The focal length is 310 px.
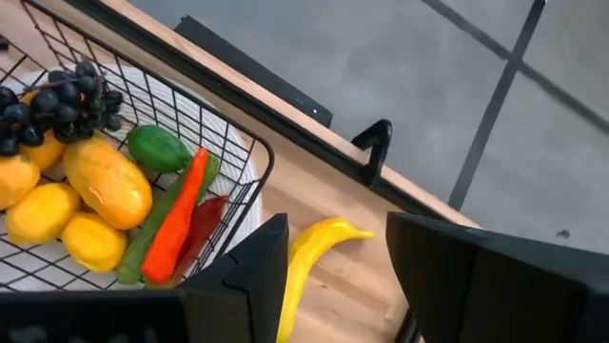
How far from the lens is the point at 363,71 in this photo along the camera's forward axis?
4.890 feet

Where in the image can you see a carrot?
[176,224]

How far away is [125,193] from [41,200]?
7.7 centimetres

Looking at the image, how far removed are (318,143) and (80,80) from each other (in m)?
0.27

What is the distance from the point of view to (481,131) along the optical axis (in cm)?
157.5

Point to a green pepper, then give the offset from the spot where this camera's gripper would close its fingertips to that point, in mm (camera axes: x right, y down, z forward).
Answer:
(158, 219), offset (-178, 33, 229)

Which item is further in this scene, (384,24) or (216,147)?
(384,24)

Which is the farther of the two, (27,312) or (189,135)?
(189,135)

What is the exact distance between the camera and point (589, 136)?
5.681ft

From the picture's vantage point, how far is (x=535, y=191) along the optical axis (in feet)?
5.18

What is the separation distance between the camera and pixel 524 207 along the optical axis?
5.075 ft

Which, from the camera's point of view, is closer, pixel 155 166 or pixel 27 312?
pixel 27 312

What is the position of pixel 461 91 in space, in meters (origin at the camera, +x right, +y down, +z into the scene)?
(0.780, -0.419, 1.592)

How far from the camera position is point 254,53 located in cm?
138.8

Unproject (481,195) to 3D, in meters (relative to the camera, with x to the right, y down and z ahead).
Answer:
(0.834, 0.112, 1.503)

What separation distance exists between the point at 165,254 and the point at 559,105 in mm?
2148

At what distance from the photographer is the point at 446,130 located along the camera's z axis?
1531mm

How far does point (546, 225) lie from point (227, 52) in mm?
1700

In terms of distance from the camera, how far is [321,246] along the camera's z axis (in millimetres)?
384
